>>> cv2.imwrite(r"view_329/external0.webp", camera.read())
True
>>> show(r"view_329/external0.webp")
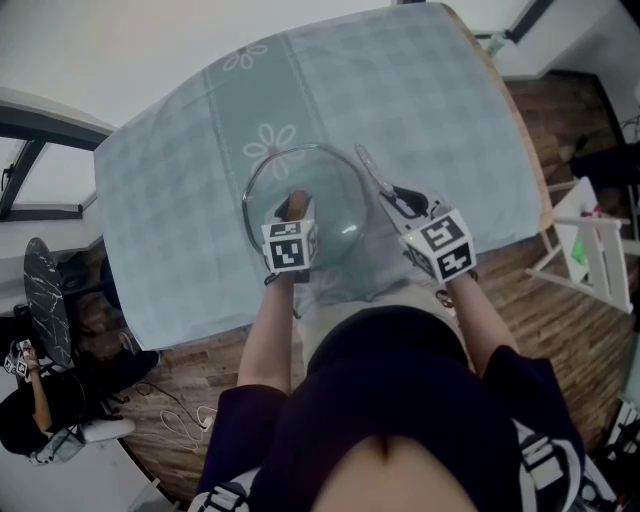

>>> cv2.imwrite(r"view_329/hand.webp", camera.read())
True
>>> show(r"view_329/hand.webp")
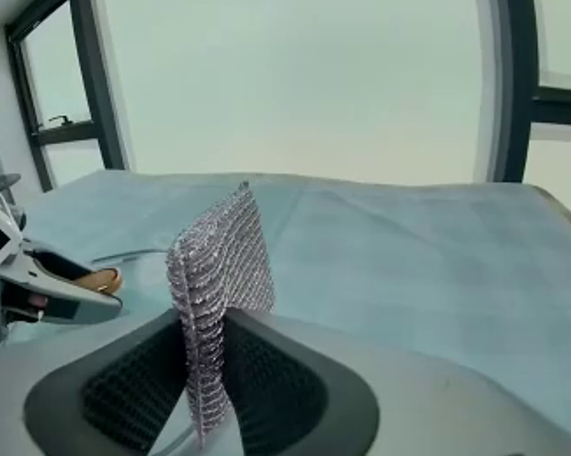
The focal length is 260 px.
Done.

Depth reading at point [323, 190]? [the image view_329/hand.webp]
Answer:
59.3 cm
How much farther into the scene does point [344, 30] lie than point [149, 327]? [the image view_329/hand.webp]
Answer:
65.3 cm
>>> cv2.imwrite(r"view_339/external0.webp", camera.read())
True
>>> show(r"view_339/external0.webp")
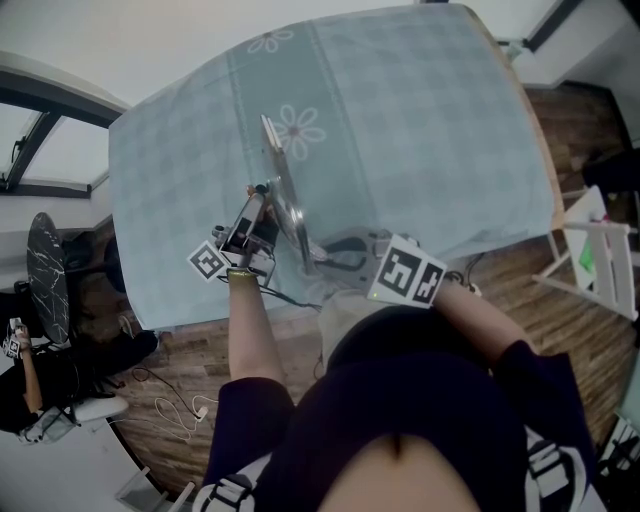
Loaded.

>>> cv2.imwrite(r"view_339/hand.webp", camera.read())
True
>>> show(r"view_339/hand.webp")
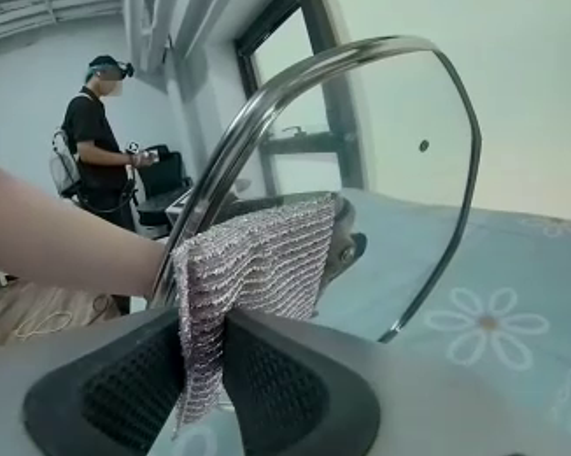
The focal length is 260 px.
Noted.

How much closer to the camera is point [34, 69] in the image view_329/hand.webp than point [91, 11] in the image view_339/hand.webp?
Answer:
57.2 cm
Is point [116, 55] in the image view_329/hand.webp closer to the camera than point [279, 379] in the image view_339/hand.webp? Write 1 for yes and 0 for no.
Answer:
0
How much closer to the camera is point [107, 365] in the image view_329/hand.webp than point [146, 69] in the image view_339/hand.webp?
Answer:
215.0 cm
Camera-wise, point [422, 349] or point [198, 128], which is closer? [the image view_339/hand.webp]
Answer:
Point [422, 349]
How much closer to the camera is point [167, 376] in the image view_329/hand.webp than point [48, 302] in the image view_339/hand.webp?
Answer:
159.4 cm
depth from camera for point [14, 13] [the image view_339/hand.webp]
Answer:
110.4 cm
